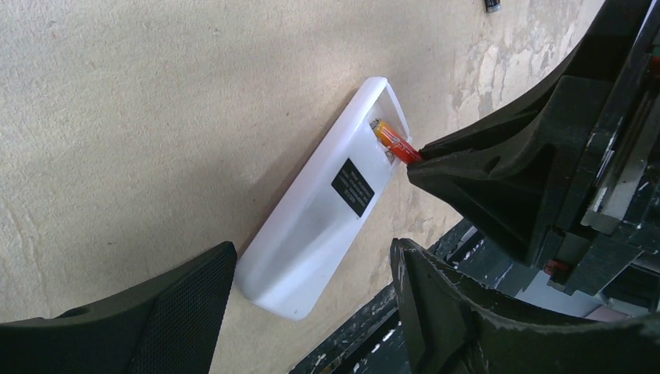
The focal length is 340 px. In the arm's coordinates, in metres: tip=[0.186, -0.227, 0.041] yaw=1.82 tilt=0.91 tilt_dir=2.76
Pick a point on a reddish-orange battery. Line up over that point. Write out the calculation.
Reddish-orange battery: at (401, 149)
Where the gripper would land: (301, 238)
Offset right in the picture ≈ 0.070 m
Offset up in the picture ≈ 0.041 m
Picture right, in the arm's axes = (cos(yaw), sin(yaw)) = (cos(1.82), sin(1.82)) = (-0.247, 0.969)
Picture up, in the arm's axes = (-sin(yaw), cos(yaw)) = (-0.969, -0.247)
Move = offset right × picture right + offset up × picture up = 0.070 × (-0.247, 0.969) + 0.041 × (-0.969, -0.247) = (-0.057, 0.058) m
New position = tip + move = (0.186, -0.227) + (-0.057, 0.058) = (0.129, -0.169) m
Distance to move = √((-0.057)² + 0.058²) = 0.081 m
Lined up to begin with (within 0.02 m)? 0.081 ≥ 0.02, so no
